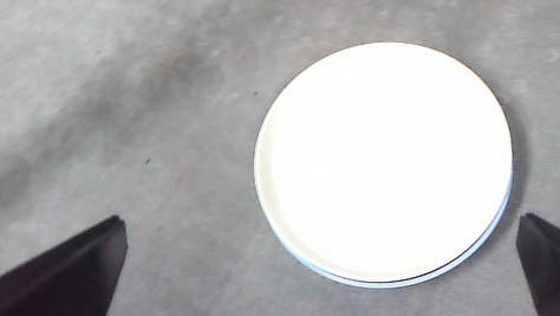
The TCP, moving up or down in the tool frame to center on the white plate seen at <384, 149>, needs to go 12.8 centimeters down.
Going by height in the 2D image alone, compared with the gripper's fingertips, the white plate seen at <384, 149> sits higher.
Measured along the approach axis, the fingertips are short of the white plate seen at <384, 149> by 30.2 centimeters.
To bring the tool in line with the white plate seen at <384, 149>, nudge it right.
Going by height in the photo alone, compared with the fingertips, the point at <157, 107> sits higher.
